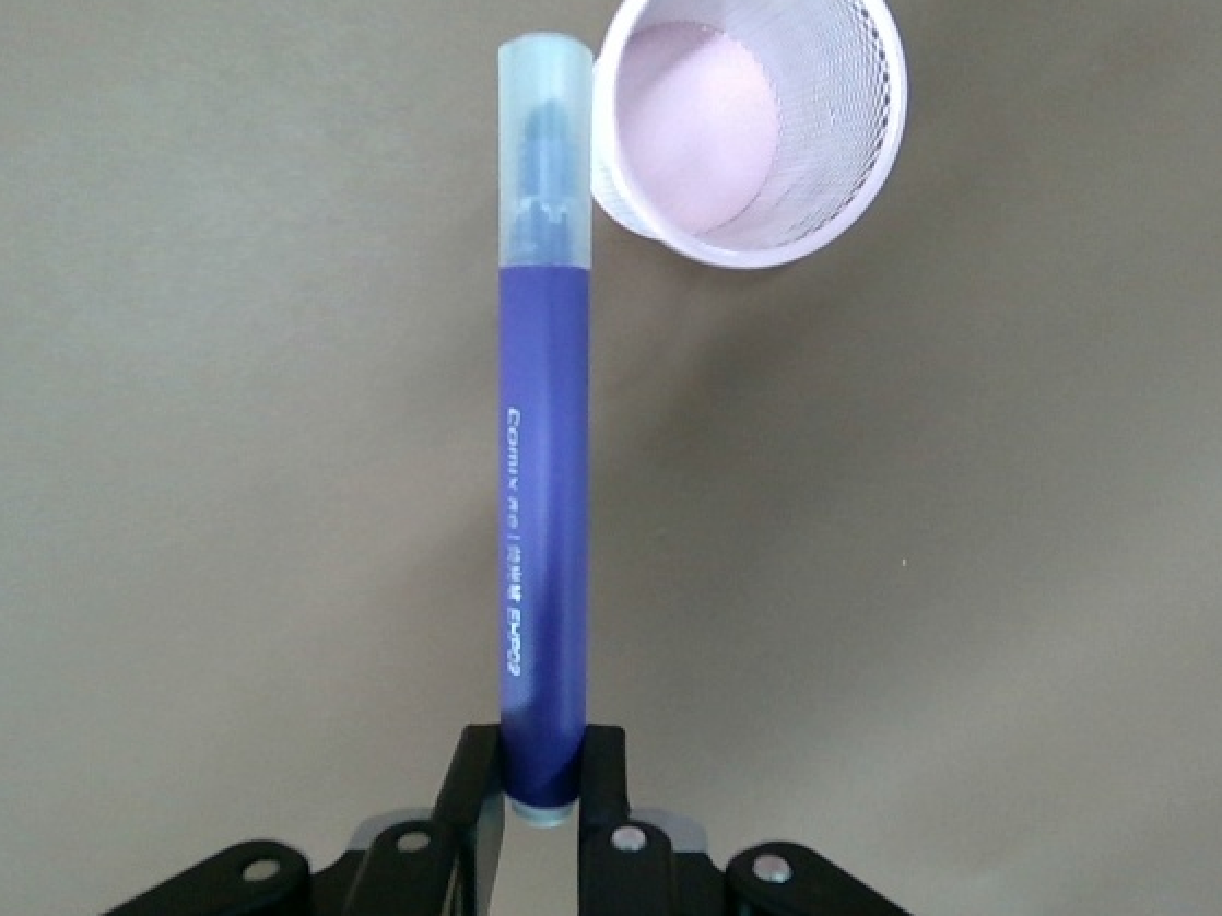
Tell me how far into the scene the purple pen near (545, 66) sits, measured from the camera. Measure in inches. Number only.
5.5
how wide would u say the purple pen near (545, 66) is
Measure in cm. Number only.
1.5
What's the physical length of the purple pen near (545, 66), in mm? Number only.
134
